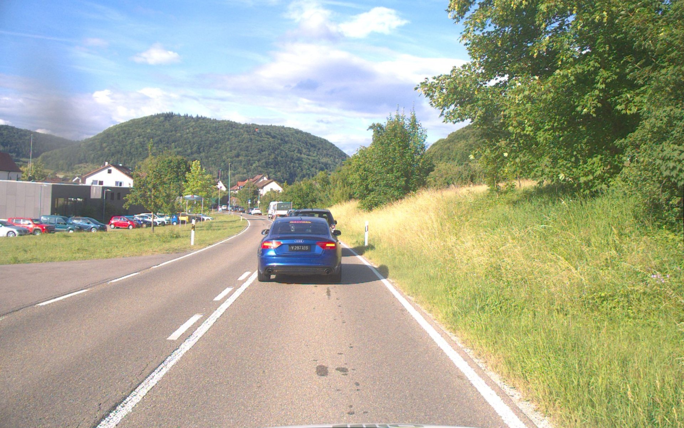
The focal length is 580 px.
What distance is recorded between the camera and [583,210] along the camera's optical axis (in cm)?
1349

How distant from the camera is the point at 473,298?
8681 mm

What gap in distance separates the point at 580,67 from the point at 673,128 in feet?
9.65

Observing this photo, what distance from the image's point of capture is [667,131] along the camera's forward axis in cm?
999

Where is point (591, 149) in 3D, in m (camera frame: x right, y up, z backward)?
(7.15, 1.70, -16.86)

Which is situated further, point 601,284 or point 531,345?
point 601,284

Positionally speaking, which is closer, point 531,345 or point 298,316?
point 531,345

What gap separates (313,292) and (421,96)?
7.48m

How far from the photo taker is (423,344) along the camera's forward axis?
22.2 feet

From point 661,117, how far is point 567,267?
2.82 metres

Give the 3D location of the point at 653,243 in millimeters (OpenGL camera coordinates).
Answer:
(5288, -540, -9945)

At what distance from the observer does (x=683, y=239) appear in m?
9.67

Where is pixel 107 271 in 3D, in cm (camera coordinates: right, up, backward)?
(-620, -149, -1484)

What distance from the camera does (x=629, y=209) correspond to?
11746 millimetres

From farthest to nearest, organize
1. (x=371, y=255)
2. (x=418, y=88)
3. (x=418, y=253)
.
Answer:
1. (x=371, y=255)
2. (x=418, y=253)
3. (x=418, y=88)

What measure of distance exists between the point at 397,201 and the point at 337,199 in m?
30.6

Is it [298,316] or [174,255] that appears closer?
[298,316]

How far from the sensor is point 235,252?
21597mm

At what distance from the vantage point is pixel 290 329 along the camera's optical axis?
747 cm

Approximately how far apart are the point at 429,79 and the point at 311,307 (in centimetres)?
867

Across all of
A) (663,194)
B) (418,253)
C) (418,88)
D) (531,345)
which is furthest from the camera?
(418,253)

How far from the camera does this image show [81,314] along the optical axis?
834 centimetres

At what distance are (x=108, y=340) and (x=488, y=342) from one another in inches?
173
